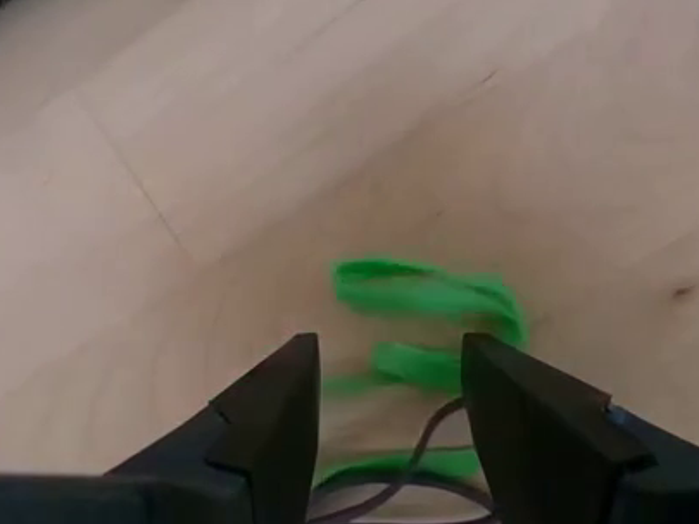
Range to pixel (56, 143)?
It's 11.5 cm away.

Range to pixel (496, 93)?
It's 11.0 cm away.

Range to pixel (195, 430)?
It's 6.7 cm away.

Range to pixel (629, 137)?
It's 11.1 cm away.

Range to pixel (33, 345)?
It's 12.5 cm away.

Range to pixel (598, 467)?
It's 6.2 cm away.

